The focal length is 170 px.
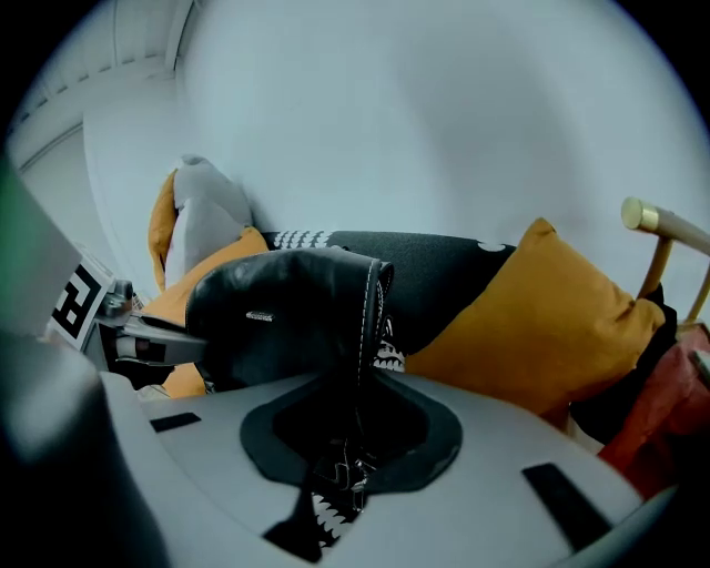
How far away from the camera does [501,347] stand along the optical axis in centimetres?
13.4

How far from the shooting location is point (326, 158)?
351 millimetres

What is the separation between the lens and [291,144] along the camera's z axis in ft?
1.248

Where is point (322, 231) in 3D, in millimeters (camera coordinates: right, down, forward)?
(-104, -162, 493)

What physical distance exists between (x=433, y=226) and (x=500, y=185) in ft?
0.463

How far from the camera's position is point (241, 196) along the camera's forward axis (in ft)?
1.960

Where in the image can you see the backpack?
(288, 317)

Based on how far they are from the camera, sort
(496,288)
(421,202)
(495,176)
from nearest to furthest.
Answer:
(496,288) → (495,176) → (421,202)

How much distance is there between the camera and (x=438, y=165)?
23.7 cm

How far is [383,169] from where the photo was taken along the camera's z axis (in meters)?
0.297

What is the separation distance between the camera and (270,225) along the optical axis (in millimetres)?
667

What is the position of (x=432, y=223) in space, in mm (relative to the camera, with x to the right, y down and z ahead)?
(148, -118, 300)

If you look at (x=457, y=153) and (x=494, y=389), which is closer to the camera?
(x=494, y=389)

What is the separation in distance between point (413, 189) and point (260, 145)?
1.873 ft

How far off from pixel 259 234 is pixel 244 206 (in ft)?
0.798

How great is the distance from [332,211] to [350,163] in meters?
0.138

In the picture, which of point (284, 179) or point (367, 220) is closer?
point (367, 220)

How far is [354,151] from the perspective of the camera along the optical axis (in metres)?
0.307
